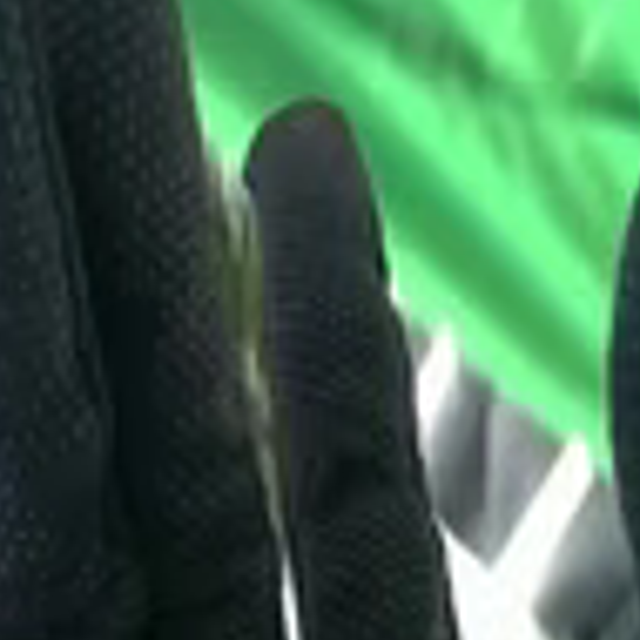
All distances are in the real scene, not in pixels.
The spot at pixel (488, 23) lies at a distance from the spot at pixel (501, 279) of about 0.24 meters.
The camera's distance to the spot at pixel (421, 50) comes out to 1.27 meters.
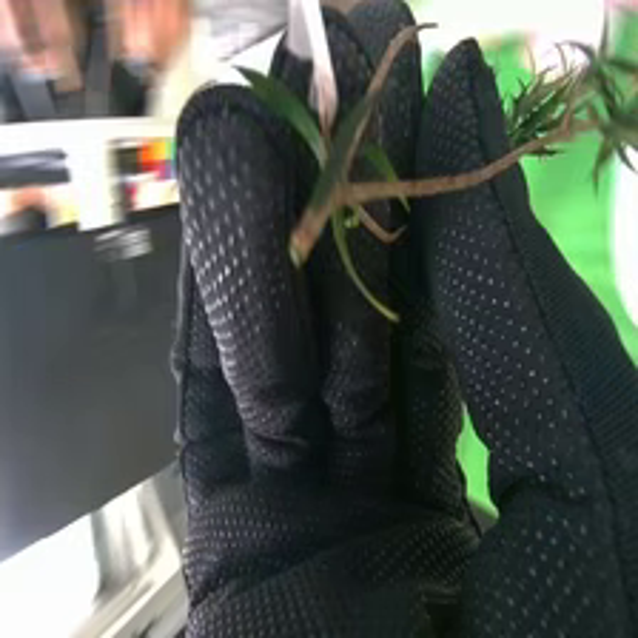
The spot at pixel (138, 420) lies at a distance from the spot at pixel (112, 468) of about 0.08 meters.
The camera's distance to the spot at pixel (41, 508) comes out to 0.66 meters.
